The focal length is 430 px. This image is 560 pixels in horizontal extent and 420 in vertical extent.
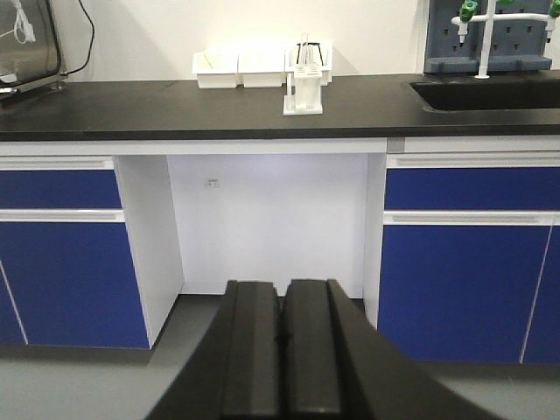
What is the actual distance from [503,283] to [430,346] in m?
0.259

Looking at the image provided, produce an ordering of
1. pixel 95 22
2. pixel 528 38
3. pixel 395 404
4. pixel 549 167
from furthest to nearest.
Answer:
pixel 95 22
pixel 528 38
pixel 549 167
pixel 395 404

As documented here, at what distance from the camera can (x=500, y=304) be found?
110.6 centimetres

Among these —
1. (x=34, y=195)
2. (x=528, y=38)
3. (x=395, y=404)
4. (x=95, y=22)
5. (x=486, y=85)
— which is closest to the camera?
(x=395, y=404)

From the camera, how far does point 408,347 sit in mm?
1188

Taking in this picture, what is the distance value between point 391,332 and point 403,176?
44.8 centimetres

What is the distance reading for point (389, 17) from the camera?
5.056 feet

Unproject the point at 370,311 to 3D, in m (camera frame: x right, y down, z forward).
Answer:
(0.277, 0.355, 1.316)

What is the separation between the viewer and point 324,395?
2.99 inches

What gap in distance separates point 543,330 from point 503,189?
0.418 metres

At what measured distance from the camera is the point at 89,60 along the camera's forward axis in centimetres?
168.6

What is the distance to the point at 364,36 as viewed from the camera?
1.573m

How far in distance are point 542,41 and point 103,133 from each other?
1453 mm

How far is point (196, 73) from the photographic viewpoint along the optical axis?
1.449m

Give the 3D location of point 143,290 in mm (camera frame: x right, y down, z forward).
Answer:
(-390, 277, 1242)

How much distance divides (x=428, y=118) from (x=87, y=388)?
1207mm

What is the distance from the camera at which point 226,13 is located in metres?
1.589

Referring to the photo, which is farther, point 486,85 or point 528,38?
point 528,38

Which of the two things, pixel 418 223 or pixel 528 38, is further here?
pixel 528 38

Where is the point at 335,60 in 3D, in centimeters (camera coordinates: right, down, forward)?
(20.9, -49.9, 161.5)

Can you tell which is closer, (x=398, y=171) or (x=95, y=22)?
(x=398, y=171)

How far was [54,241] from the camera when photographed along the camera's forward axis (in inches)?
46.40

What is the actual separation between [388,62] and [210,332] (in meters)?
1.650
